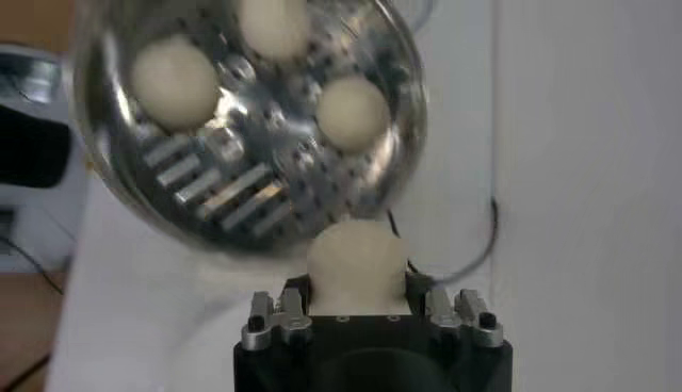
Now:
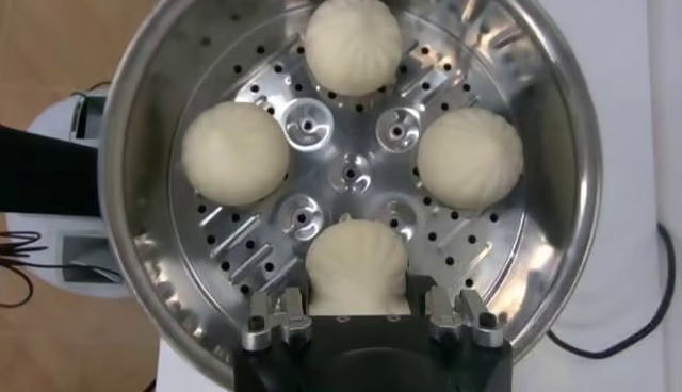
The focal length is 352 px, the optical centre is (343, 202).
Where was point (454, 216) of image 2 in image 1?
[340, 154]
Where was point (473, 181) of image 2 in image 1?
[352, 123]
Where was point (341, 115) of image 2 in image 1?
[263, 74]
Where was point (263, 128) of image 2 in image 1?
[203, 65]
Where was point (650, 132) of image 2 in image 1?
[490, 134]
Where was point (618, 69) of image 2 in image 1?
[472, 87]
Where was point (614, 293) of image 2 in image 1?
[460, 246]
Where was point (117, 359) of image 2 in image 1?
out of view
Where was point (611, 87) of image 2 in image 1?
[467, 99]
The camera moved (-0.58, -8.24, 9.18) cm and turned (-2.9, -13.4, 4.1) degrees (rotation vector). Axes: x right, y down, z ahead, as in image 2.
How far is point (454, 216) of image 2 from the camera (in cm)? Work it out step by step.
In image 1: (340, 154)
Lens distortion: small
Corrected for the turn = (340, 154) rotated by (2.9, 13.4, -4.1) degrees = (420, 132)
Parallax in y = 132 - 216 = -84 px
Pixels from centre = 132 - 202 = -70 px
Depth = (focal length * move down - pixels from centre * move ahead) / parallax = (352 * (-8.24) - (-70) * 9.18) / (-84) = (-2900.48 - (-642.6)) / (-84) = -2257.88 / (-84) = 26.9 cm
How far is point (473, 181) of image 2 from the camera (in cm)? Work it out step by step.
In image 1: (352, 123)
Lens distortion: small
Corrected for the turn = (352, 123) rotated by (2.9, 13.4, -4.1) degrees = (430, 98)
Parallax in y = 98 - 181 = -83 px
Pixels from centre = 98 - 202 = -104 px
Depth = (focal length * move down - pixels from centre * move ahead) / parallax = (352 * (-8.24) - (-104) * 9.18) / (-83) = (-2900.48 - (-954.72)) / (-83) = -1945.76 / (-83) = 23.4 cm
